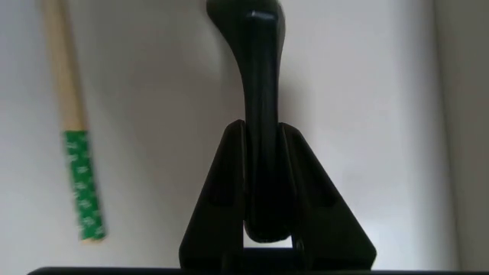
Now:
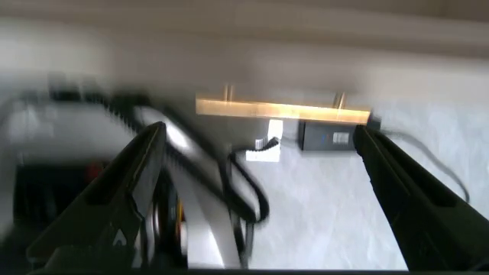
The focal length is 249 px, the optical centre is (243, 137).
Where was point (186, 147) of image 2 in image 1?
out of view
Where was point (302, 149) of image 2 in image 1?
out of view
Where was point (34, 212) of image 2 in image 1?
out of view
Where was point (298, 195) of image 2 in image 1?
out of view
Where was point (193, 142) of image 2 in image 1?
out of view
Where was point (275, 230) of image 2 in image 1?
out of view
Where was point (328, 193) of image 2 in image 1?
out of view
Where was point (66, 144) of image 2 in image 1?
out of view
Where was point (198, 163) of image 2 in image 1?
out of view
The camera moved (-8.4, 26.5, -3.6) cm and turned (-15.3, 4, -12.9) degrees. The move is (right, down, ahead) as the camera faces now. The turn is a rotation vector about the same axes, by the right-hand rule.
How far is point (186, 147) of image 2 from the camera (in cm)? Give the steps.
Match in image 1: out of view, so can't triangulate
Estimated depth: about 47.5 cm
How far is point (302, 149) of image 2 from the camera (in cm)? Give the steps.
Match in image 1: out of view, so can't triangulate
Estimated depth: about 71.2 cm
